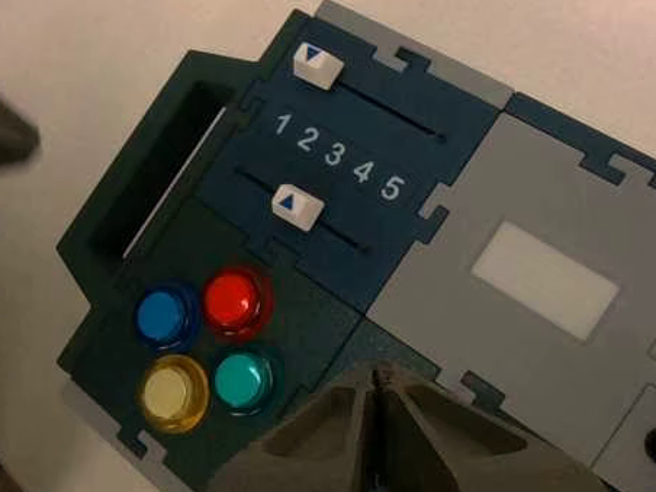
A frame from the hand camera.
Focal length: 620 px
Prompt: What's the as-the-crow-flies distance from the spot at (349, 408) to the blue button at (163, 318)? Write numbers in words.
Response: One hundred seventy millimetres

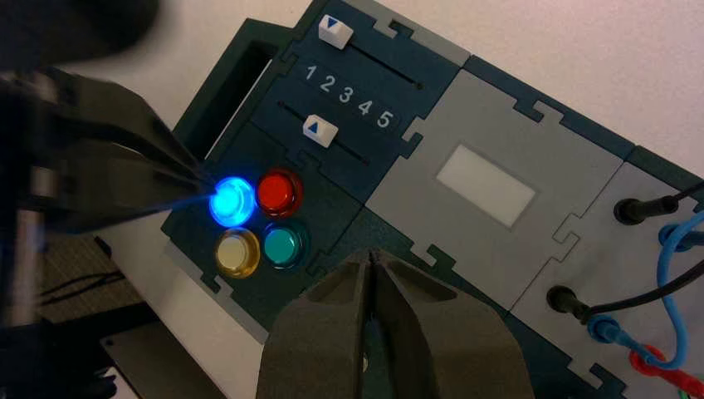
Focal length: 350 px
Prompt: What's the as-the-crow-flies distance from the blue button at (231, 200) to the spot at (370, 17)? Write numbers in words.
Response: One hundred forty-five millimetres

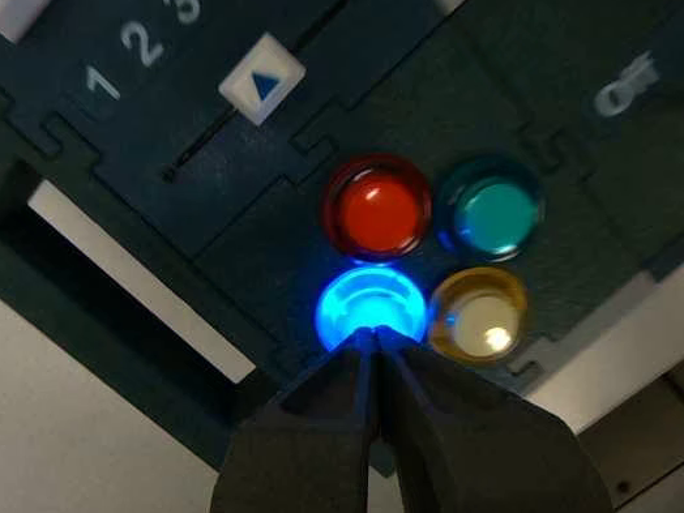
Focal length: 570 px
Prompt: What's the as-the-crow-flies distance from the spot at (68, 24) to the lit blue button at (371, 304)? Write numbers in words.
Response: One hundred nine millimetres

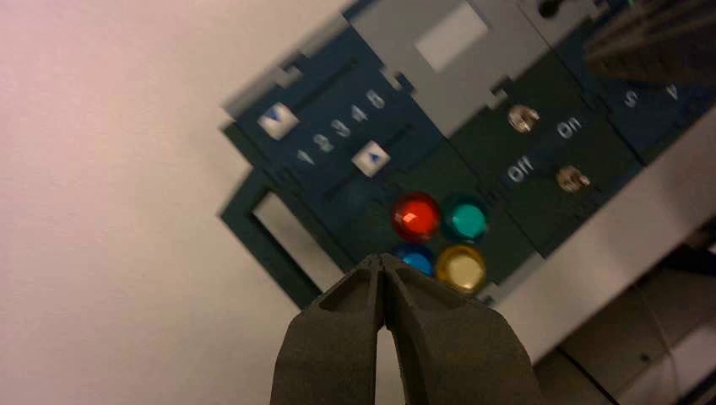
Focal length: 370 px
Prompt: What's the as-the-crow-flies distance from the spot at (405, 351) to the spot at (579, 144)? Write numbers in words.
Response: Two hundred seventeen millimetres

